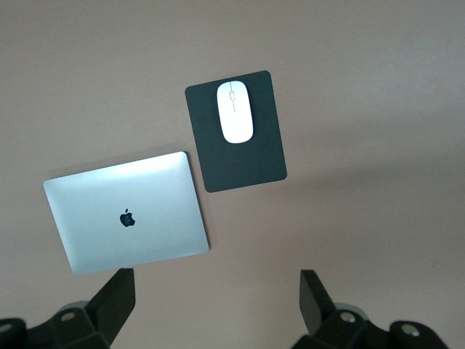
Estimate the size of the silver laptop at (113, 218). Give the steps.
Actual span ≈ 30.3 cm
Edge pixels: (58, 230), (197, 201)
Span in pixels = sqrt((197 - 58)^2 + (230 - 201)^2) = 142 px
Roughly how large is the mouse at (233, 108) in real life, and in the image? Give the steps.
Actual span ≈ 11.2 cm
Edge pixels: (229, 82), (240, 143)
Span in pixels = sqrt((240 - 229)^2 + (143 - 82)^2) = 62 px
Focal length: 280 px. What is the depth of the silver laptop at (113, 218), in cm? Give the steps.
Distance = focal length * actual span / span in pixels = 280 * 30.3 / 142 = 59.7 cm
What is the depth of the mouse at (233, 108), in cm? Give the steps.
Distance = focal length * actual span / span in pixels = 280 * 11.2 / 62 = 50.6 cm
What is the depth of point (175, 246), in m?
0.582
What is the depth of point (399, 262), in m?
0.573
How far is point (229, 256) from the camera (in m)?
0.586
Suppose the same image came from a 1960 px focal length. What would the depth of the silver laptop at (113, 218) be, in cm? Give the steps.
Distance = focal length * actual span / span in pixels = 1960 * 30.3 / 142 = 418.2 cm
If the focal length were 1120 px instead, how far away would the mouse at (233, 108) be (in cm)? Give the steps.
Distance = focal length * actual span / span in pixels = 1120 * 11.2 / 62 = 202.3 cm
